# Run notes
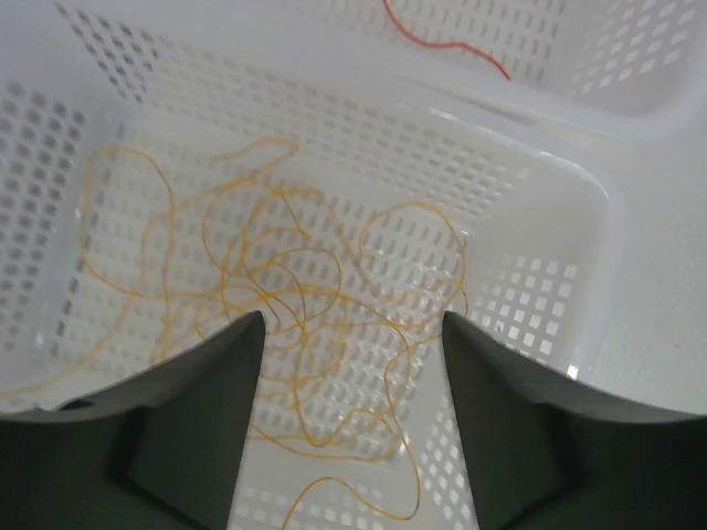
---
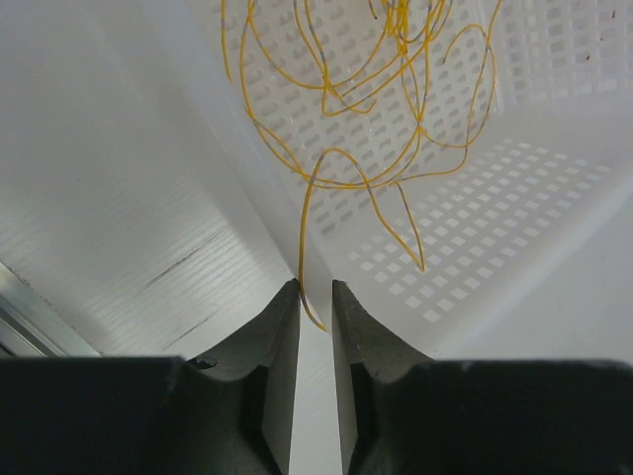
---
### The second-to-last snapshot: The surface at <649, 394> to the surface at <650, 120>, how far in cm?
21.2 cm

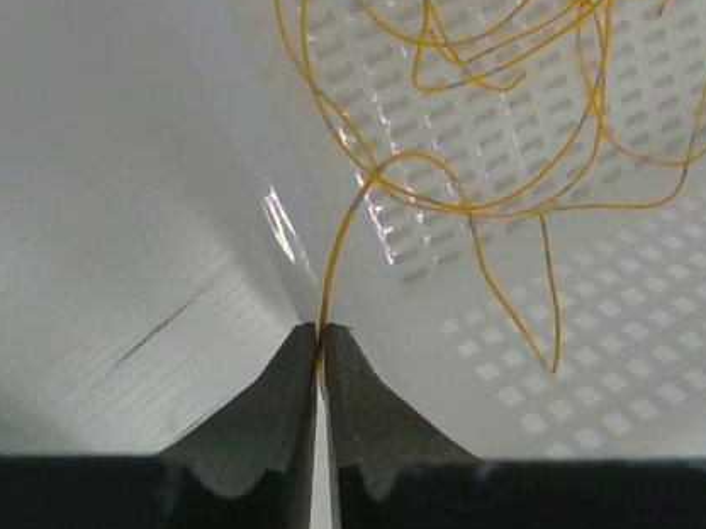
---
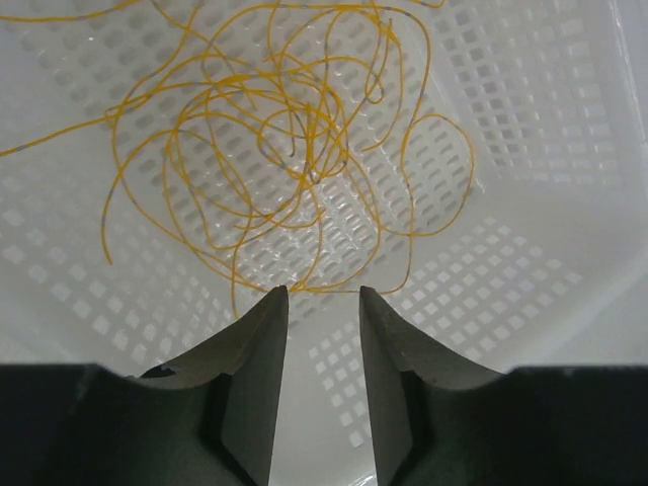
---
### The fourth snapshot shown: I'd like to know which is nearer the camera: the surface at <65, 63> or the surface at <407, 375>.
the surface at <407, 375>

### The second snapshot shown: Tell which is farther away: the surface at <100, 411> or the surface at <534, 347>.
the surface at <534, 347>

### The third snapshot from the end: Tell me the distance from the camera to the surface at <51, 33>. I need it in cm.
17.5 cm

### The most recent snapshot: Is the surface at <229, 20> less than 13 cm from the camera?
no

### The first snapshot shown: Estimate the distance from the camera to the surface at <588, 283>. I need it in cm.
21.0 cm

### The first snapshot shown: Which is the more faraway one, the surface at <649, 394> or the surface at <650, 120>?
the surface at <649, 394>

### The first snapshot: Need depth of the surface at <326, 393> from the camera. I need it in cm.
30.6 cm

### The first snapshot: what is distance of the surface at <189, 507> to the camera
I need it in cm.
8.5 cm

